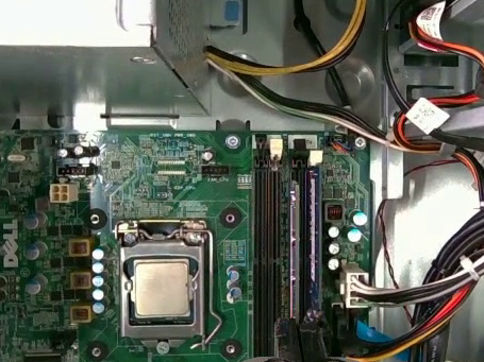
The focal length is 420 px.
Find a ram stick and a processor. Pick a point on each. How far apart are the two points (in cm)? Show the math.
Ram stick: pixel (312, 229), depth ≈ 22.8 cm
Processor: pixel (163, 290), depth ≈ 23.1 cm
Gap across the image ≈ 8.8 cm
Depth gap = 23.1 - 22.8 = 0.3 cm
Straight-line distance = √(gap across the image² + depth gap²) = √(8.8² + 0.3²) = 8.8 cm
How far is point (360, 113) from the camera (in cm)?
25.3
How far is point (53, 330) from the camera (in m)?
0.23
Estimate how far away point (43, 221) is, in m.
0.23
